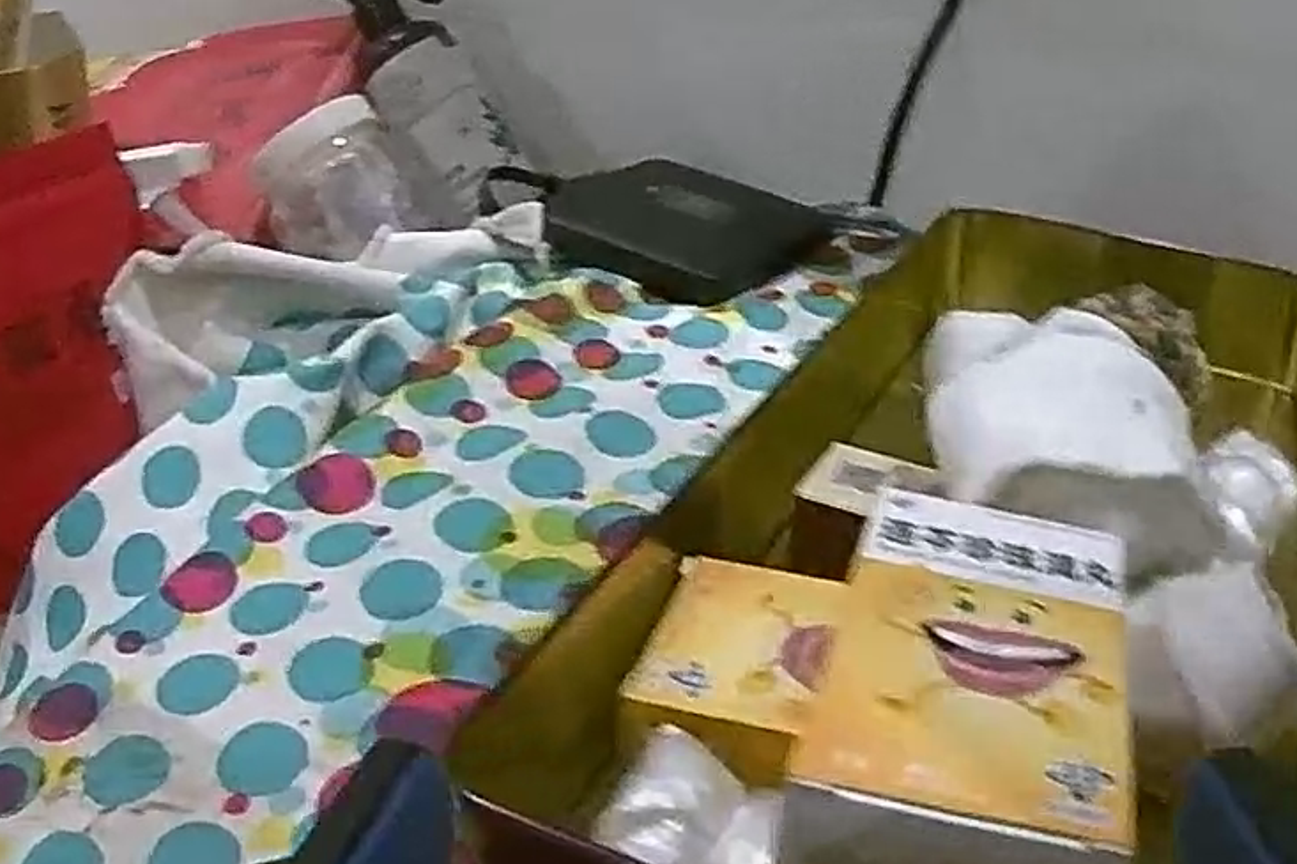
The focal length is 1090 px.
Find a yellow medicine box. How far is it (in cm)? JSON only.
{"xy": [963, 772], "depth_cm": 15.1}
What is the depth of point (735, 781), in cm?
18.7
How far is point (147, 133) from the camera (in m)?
0.50
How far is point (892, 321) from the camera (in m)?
0.38
